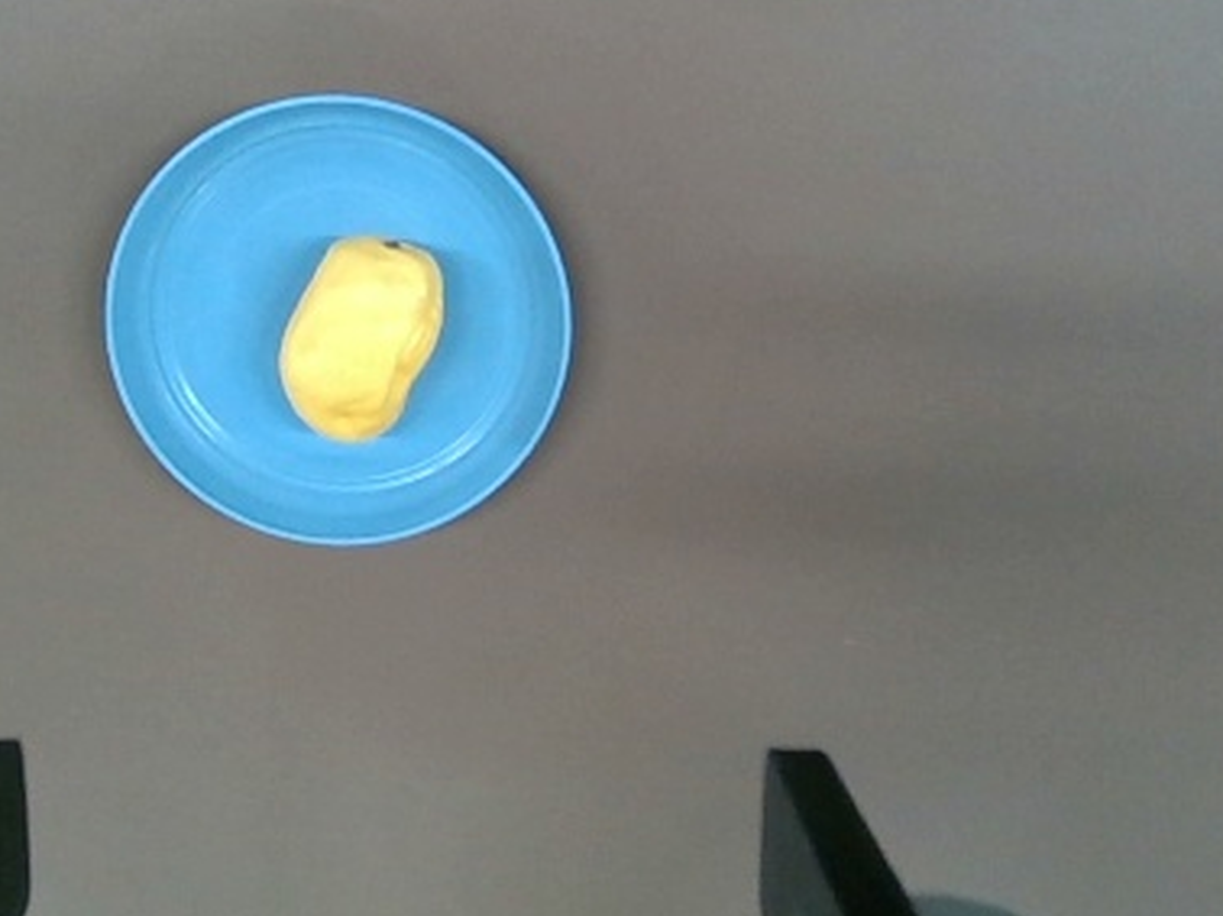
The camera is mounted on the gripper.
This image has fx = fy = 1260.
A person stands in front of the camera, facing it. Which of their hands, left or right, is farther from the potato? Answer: left
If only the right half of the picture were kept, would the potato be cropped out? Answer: yes
